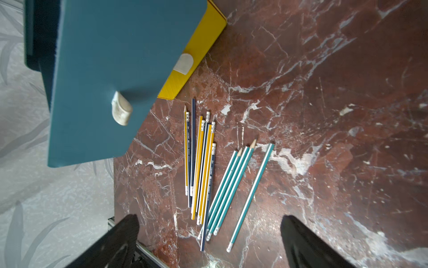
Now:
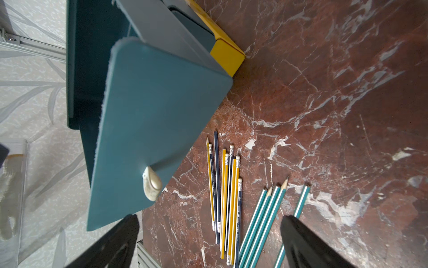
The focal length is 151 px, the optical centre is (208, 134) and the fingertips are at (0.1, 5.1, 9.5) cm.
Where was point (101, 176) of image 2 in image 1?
[63, 95]
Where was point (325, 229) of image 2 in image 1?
[283, 180]
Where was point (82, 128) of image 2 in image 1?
[44, 69]
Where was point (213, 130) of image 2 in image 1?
[191, 98]
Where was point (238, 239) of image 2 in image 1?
[209, 199]
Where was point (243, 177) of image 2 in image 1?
[217, 141]
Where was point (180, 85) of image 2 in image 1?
out of view
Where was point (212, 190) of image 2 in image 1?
[187, 157]
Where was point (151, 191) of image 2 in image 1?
[120, 113]
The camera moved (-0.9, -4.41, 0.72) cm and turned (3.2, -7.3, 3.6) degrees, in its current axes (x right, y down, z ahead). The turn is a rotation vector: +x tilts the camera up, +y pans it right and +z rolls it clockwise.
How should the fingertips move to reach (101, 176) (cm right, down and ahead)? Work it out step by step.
Match in image 1: (63, 95)
Lens distortion: small, but non-square pixels can throw off triangulation
Depth by eye ≈ 10.0 cm
Right of the camera ≈ -7.1 cm
Down from the camera ≈ 2.6 cm
Offset = (right, down, depth) - fingertips = (-7.1, 2.6, 10.0) - (0.1, 5.1, 9.5) = (-7.2, -2.5, 0.5) cm
Is that point where the fingertips would close? no
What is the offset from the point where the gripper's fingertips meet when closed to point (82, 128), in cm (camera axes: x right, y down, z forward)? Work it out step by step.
Match in image 1: (44, 69)
Lens distortion: small, but non-square pixels can throw off triangulation
Depth by eye ≈ 20.8 cm
Right of the camera = (x - centre x) × depth / focal length = (82 - 208) × 20.8 / 151 = -17.4 cm
Down from the camera = (y - centre y) × depth / focal length = (128 - 134) × 20.8 / 151 = -0.8 cm
Offset = (right, down, depth) - fingertips = (-17.4, -0.8, 20.8) - (0.1, 5.1, 9.5) = (-17.5, -5.9, 11.3) cm
Is that point where the fingertips would close? no
